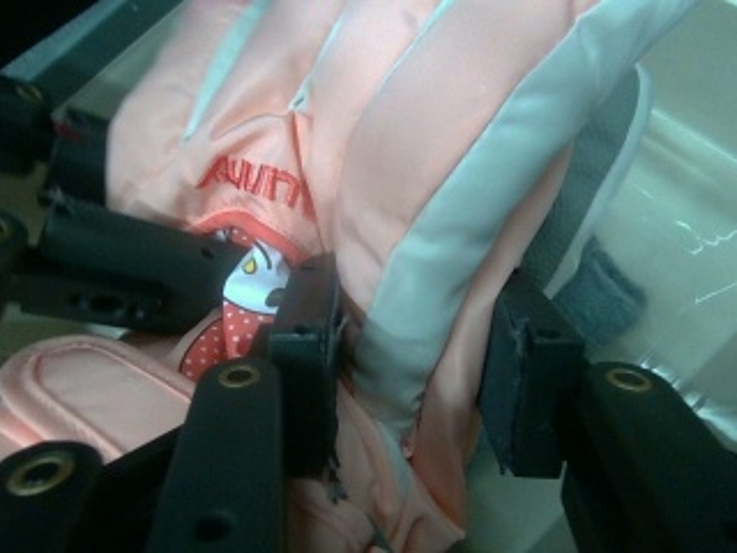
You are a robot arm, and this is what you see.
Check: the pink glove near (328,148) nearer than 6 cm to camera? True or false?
False
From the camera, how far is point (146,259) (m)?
0.083 m
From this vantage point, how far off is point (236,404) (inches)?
2.5 in
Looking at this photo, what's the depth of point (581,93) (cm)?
7.1 cm
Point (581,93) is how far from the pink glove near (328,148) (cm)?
4.2 cm
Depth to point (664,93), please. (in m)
0.184 m
